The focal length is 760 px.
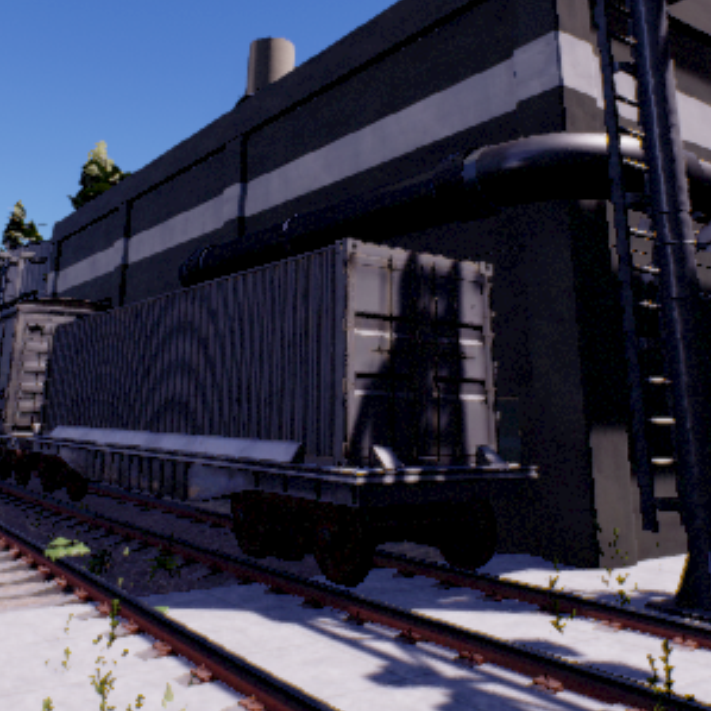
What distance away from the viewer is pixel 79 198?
135 ft

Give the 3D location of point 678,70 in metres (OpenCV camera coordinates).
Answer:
(6.61, -5.89, 15.20)

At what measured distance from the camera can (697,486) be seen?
944 cm

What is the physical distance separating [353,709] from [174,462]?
6.95 metres

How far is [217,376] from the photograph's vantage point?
11752 mm

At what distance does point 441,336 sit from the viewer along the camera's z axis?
33.4 ft

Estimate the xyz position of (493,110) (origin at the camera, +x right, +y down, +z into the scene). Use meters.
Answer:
(2.57, -4.62, 13.81)

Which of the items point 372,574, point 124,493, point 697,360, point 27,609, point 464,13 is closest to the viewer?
point 27,609

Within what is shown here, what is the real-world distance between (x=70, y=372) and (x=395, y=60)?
10.2 metres

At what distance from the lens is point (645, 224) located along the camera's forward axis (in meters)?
10.8

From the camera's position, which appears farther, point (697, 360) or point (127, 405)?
point (127, 405)

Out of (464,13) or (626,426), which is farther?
(464,13)

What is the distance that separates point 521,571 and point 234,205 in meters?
13.4

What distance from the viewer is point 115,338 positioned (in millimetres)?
15387

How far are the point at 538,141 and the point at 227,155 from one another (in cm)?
1257

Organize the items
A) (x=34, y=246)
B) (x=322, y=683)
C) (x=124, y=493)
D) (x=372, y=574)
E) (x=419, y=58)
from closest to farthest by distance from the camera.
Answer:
(x=322, y=683)
(x=372, y=574)
(x=419, y=58)
(x=124, y=493)
(x=34, y=246)

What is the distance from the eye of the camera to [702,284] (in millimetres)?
14841

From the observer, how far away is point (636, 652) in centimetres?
785

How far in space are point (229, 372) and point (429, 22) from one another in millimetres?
8618

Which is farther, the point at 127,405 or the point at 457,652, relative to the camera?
the point at 127,405

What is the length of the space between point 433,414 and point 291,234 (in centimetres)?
757

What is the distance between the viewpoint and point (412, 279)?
9.82 metres

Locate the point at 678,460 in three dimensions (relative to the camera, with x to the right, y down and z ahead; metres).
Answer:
(3.78, 1.12, 9.68)
